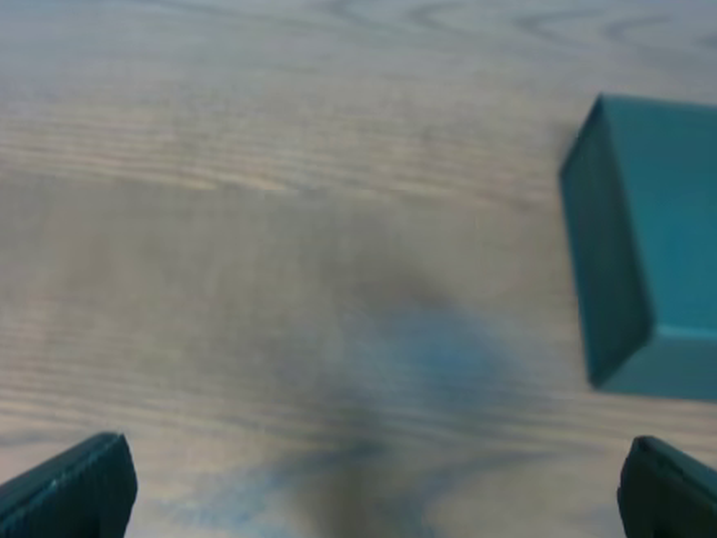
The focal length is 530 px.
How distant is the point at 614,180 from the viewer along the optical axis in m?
0.311

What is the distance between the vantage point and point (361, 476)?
286 mm

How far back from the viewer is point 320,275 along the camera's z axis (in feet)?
1.167

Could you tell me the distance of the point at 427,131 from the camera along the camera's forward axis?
437 mm

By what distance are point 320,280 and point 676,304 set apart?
8.14 inches

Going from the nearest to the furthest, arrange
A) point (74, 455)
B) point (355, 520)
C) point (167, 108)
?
1. point (74, 455)
2. point (355, 520)
3. point (167, 108)

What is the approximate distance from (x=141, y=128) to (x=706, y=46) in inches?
21.54

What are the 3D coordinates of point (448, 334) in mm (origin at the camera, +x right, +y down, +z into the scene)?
(57, 42, 336)

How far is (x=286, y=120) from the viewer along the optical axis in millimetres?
437

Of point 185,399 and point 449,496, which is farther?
point 185,399

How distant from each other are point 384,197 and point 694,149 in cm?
20.3

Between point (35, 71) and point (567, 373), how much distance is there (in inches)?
19.04

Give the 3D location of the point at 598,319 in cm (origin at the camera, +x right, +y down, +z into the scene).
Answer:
(14.5, 3.1, 31.5)

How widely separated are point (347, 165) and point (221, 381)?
7.46 inches

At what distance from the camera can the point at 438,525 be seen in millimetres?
274

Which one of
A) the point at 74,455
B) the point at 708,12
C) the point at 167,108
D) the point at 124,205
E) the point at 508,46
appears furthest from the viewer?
the point at 708,12

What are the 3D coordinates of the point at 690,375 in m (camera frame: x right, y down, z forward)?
(0.184, 0.059, 0.286)

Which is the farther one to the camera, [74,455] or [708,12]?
[708,12]

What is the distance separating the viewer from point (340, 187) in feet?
1.308

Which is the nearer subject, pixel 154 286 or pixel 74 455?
pixel 74 455

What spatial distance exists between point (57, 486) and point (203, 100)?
415 millimetres

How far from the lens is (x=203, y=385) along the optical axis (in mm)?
312

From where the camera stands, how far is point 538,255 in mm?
372
